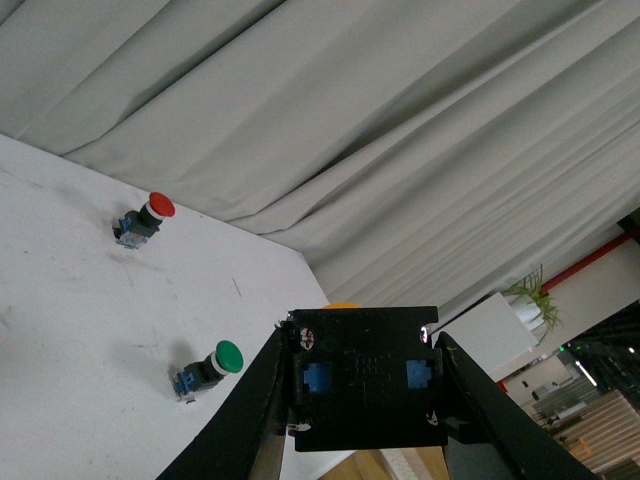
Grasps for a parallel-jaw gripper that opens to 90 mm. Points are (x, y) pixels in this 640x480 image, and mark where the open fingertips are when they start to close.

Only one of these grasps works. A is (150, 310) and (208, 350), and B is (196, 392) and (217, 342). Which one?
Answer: B

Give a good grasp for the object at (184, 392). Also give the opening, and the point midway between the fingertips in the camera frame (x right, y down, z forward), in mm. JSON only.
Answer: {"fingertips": [[195, 346], [225, 392]], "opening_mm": 60, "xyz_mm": [-122, 137, 439]}

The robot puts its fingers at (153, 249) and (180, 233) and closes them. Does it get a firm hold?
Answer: No

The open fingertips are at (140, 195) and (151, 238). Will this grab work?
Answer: Yes

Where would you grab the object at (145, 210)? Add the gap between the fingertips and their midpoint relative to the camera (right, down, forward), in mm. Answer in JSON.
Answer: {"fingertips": [[130, 206], [165, 223]], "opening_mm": 55, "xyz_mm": [-222, -39, 512]}

